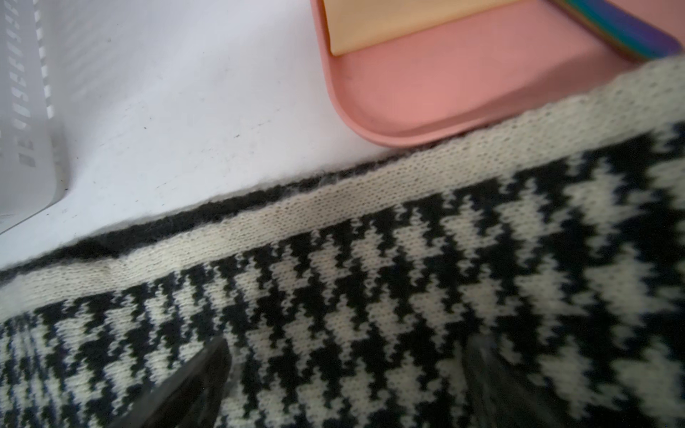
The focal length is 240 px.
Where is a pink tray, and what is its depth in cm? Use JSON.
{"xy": [415, 90], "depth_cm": 11.0}
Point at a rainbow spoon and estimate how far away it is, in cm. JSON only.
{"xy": [610, 15], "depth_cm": 9.2}
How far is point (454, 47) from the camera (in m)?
0.11
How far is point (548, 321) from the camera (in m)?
0.08
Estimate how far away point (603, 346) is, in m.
0.08
